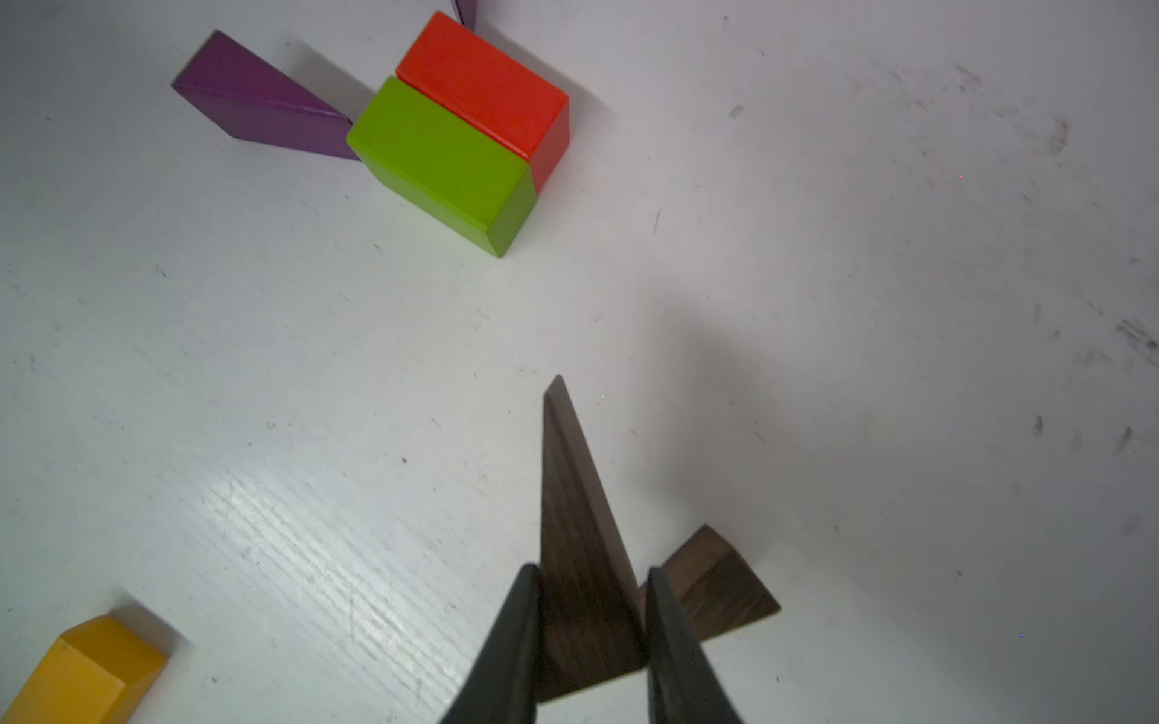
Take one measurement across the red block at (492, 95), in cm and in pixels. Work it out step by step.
Real span: about 2.8 cm
Opposite edges: (469, 123), (519, 64)
Span in the image = sqrt((519 - 469)^2 + (123 - 64)^2) = 77 px
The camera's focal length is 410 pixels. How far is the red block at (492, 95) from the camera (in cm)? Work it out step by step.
Distance from the camera = focal length * real span / span in the image = 410 * 2.8 / 77 = 14.9 cm
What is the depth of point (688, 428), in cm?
17.1
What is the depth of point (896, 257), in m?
0.184
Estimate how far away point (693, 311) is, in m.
0.176
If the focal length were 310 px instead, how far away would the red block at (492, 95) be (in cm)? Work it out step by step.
Distance from the camera = focal length * real span / span in the image = 310 * 2.8 / 77 = 11.3 cm
